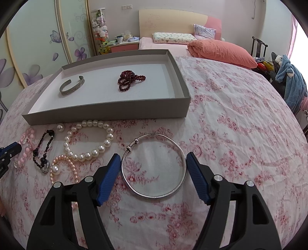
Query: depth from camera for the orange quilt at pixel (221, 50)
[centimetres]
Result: Roughly 80.7 cm.
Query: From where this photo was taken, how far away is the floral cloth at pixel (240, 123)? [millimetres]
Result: Roughly 152 mm.
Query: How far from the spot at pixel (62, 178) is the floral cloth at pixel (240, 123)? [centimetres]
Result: Roughly 26.5 cm.
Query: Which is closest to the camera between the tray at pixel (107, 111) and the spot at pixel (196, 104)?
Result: The tray at pixel (107, 111).
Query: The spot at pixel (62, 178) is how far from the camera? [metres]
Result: Roughly 0.103 m.
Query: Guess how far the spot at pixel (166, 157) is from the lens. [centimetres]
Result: Roughly 12.5 cm.
